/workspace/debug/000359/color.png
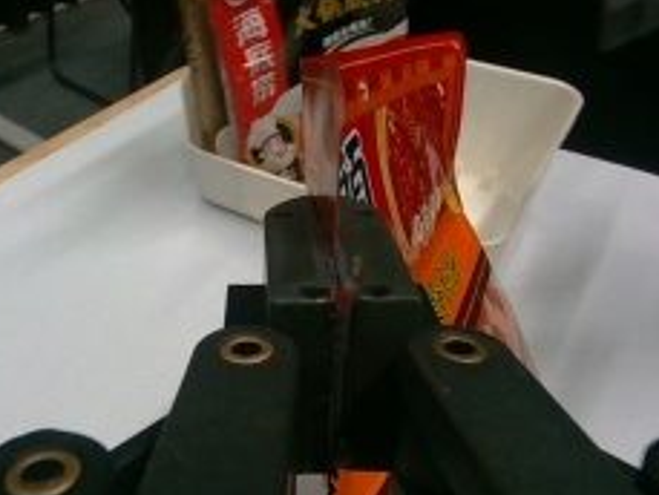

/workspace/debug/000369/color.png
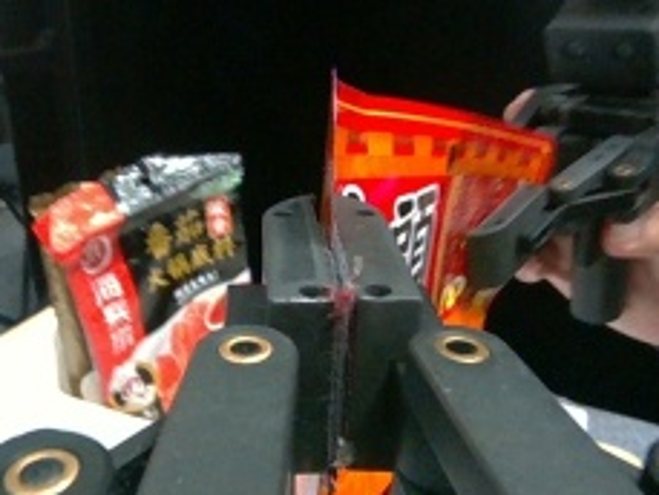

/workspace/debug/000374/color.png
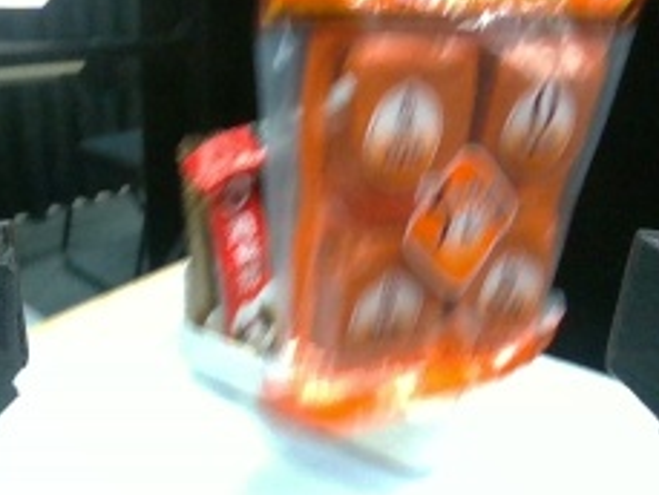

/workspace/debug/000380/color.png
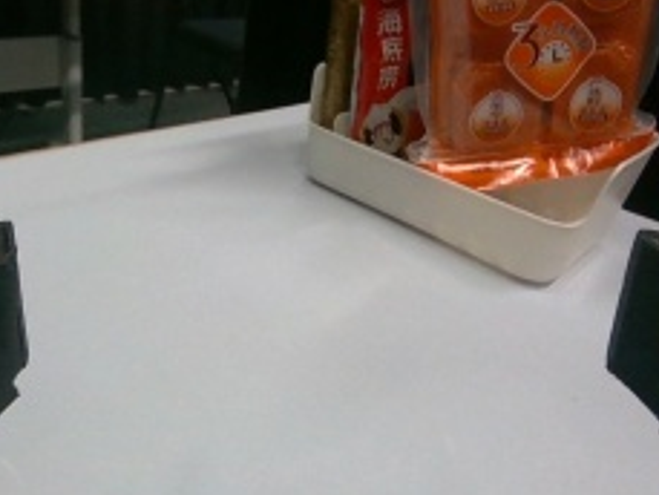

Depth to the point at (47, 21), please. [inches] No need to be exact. The depth is 76 in.
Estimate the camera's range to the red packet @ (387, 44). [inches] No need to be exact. 18 in, roughly.
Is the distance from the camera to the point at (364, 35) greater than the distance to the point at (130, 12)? No
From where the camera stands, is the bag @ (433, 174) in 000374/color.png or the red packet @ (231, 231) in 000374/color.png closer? Should be the bag.
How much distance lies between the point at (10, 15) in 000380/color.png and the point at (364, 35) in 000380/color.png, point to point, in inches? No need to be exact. 72 in
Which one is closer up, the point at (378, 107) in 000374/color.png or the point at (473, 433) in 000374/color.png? Should be the point at (378, 107) in 000374/color.png.
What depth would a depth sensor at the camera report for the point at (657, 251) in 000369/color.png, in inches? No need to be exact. Close to 10 in.
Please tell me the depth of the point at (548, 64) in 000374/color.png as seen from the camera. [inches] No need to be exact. Depth: 11 in.
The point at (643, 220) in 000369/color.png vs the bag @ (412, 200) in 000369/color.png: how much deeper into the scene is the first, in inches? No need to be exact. 3 in.
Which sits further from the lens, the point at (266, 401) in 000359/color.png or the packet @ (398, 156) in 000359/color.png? It would be the packet @ (398, 156) in 000359/color.png.
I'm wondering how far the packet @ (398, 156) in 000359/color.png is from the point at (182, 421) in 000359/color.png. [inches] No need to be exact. My estimate is 5 in.
